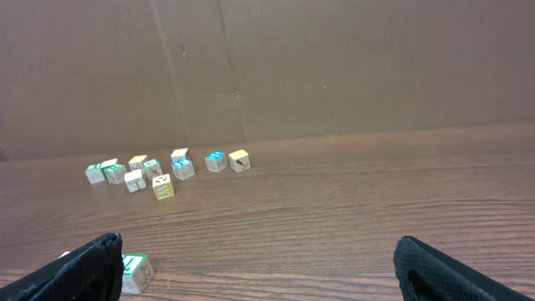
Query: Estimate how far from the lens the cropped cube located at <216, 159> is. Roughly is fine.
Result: 53 cm
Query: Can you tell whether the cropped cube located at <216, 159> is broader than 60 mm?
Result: No
